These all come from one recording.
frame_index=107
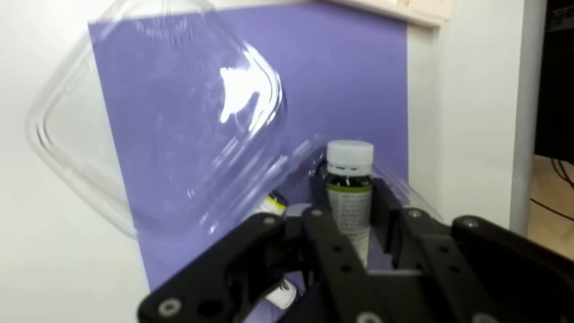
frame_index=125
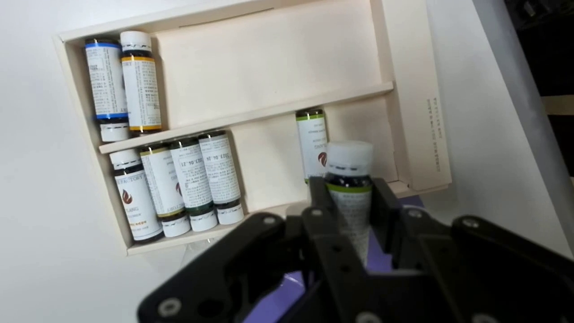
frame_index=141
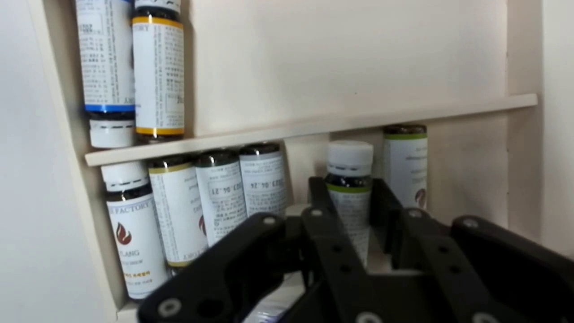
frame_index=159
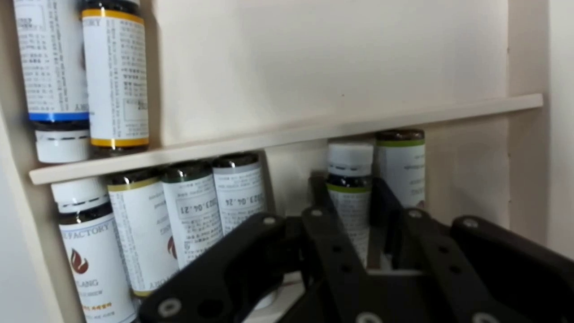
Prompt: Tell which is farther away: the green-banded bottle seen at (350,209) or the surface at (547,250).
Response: green-banded bottle seen at (350,209)

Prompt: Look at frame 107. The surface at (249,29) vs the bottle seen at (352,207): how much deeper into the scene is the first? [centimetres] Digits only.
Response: 11.6

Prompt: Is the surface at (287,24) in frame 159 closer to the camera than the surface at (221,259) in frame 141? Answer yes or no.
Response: no

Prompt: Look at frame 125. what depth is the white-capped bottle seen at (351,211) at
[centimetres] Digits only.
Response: 15.7

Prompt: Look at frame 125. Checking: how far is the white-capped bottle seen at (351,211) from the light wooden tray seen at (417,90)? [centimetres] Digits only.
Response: 15.9

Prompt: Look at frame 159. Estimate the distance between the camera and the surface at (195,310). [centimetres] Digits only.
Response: 8.1

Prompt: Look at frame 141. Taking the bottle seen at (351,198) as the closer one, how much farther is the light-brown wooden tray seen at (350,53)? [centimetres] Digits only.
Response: 3.3

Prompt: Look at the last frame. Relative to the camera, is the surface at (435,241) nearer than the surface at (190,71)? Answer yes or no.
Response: yes

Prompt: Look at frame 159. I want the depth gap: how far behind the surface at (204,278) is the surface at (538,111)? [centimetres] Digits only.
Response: 7.8

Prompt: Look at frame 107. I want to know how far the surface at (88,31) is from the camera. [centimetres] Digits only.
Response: 25.6

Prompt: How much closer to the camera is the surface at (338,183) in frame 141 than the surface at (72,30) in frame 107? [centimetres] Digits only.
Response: 9.4

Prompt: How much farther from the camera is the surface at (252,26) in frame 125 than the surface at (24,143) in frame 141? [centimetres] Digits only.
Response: 9.2

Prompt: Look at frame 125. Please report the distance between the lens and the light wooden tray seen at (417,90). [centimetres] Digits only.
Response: 26.9

